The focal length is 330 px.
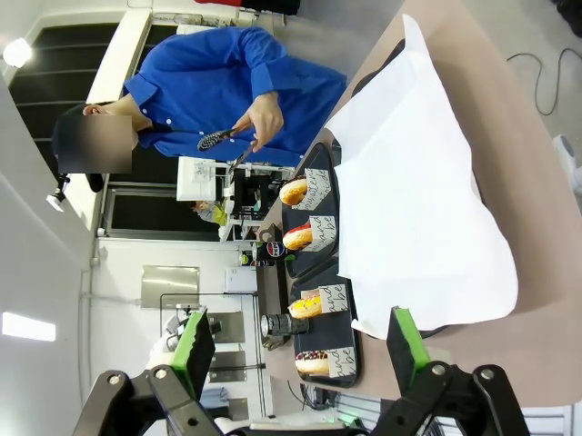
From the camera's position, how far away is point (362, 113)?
1.735 ft

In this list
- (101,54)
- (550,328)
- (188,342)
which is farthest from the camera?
(101,54)

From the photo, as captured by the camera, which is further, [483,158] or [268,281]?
[268,281]

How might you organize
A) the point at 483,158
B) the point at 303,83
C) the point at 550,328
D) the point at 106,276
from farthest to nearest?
the point at 106,276
the point at 303,83
the point at 483,158
the point at 550,328

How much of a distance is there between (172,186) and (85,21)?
2.746 m

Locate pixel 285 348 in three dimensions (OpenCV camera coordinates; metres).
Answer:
(-0.017, 0.376, 0.952)

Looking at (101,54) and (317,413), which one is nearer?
(317,413)

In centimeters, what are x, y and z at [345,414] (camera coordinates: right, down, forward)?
(16.1, 57.3, 87.0)

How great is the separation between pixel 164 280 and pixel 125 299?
39.7cm

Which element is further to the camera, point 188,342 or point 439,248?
point 439,248

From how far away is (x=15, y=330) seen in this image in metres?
1.176

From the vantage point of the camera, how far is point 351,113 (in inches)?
21.86

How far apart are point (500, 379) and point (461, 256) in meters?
0.273

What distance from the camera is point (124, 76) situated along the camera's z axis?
319.3 centimetres

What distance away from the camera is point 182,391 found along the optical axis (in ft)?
0.276

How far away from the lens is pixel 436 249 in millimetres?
347

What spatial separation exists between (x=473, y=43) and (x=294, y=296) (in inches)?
29.22

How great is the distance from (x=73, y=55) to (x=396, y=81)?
4.361 m

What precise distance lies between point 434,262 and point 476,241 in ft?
0.209

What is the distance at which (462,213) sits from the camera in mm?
323

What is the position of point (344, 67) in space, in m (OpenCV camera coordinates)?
(0.385, -1.151, 2.209)

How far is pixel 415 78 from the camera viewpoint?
1.334 feet

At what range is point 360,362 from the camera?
552 millimetres
